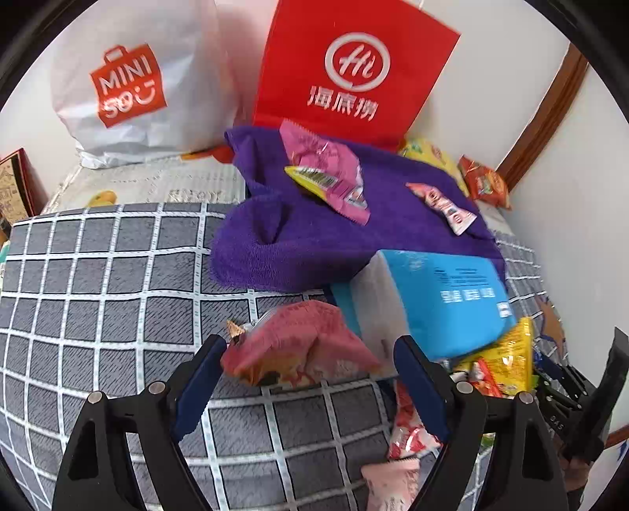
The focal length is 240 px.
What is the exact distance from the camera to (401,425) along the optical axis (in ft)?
0.471

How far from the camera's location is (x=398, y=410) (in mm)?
149

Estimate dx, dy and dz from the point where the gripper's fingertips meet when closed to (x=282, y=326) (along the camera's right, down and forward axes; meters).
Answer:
(-0.014, -0.008, -0.011)

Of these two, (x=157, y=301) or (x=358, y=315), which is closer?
(x=157, y=301)

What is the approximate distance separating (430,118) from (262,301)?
0.496 m

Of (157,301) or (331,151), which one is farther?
(331,151)

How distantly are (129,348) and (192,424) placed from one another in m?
0.104

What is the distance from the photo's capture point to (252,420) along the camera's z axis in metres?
0.131

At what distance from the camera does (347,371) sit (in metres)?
0.122

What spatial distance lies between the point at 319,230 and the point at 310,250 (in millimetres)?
65

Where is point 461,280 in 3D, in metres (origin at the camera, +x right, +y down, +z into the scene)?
(0.123, 0.006, 0.169)

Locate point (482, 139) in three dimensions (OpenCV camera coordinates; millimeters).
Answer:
(443, -342, 432)

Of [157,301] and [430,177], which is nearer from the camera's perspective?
[157,301]

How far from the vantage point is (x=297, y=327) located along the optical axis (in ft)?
0.394

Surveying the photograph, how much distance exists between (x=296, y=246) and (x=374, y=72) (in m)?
0.260

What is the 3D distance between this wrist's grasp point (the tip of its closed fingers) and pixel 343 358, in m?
0.023

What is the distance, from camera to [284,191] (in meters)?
0.249

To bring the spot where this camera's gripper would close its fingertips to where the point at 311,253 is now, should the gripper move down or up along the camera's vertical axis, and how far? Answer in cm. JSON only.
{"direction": "up", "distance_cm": 4.8}

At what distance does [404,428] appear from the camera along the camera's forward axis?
0.466 feet

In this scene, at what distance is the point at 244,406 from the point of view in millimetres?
134

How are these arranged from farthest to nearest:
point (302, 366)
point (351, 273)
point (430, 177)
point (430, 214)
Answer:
point (430, 177) > point (430, 214) > point (351, 273) > point (302, 366)

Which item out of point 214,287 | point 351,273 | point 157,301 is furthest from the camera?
point 351,273

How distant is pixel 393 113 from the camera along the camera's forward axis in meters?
0.274

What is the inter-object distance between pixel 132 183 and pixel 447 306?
1.090 ft

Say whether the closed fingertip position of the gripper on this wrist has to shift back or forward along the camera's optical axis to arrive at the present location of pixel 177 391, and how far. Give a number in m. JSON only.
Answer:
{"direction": "back", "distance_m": 0.064}

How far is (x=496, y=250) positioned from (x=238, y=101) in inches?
16.29

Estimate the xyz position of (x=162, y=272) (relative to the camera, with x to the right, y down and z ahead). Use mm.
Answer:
(-115, 0, 163)
